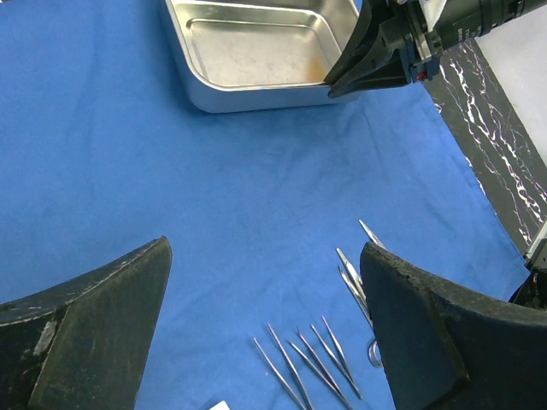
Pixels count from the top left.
Q1. Does reaching the blue cloth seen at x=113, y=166 mean moving the hand left or right?
A1. left

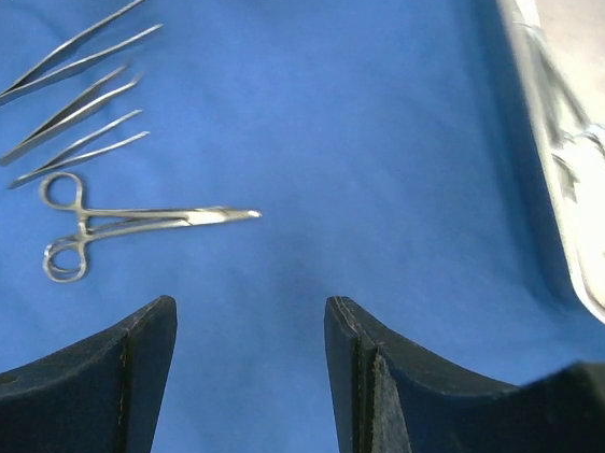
Q2. Does reaching the blue cloth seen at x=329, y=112 mean moving the hand left or right?
A2. right

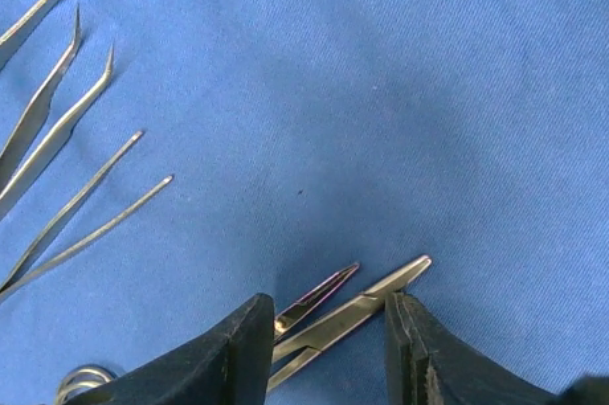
Q3. Does reaching the blue cloth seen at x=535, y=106 mean moving the hand left or right?
A3. right

